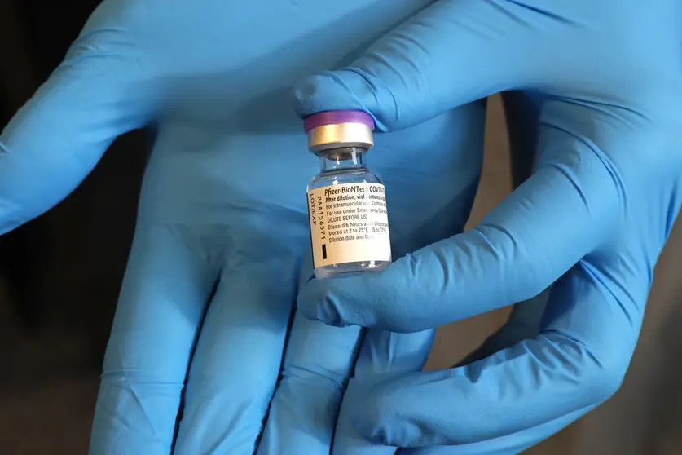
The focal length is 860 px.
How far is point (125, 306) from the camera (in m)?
0.20
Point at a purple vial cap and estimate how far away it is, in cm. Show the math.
Location: (337, 119)
Edge pixels: (303, 121), (372, 118)
Size in the image = √((372 − 303)² + (121 − 118)²) = 69 px
True size ≈ 1.4 cm
Distance from the camera = focal length × true size ÷ size in the image = 860 × 1.4 ÷ 69 = 17.4 cm
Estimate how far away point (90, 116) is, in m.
0.20
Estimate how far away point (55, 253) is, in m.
0.24
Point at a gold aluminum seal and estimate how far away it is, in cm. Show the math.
Location: (340, 136)
Edge pixels: (308, 139), (373, 134)
Size in the image = √((373 − 308)² + (139 − 134)²) = 65 px
True size ≈ 1.3 cm
Distance from the camera = focal length × true size ÷ size in the image = 860 × 1.3 ÷ 65 = 17.2 cm
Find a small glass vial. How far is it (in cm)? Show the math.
Location: (346, 197)
Edge pixels: (338, 111), (353, 271)
Size in the image = √((353 − 338)² + (271 − 111)²) = 161 px
True size ≈ 3.3 cm
Distance from the camera = focal length × true size ÷ size in the image = 860 × 3.3 ÷ 161 = 17.6 cm
